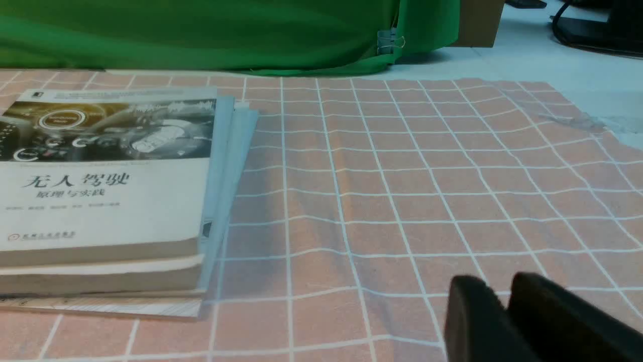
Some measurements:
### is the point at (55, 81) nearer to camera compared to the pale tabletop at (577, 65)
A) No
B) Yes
B

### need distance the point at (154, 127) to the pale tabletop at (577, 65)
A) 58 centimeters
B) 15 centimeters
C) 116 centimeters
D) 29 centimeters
A

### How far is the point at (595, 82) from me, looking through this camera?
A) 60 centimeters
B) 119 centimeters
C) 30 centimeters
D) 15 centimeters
A

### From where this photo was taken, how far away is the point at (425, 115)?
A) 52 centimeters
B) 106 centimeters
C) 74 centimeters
A

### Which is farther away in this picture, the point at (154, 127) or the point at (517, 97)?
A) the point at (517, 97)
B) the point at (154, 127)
A

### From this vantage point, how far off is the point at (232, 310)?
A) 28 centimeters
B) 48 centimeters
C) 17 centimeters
A

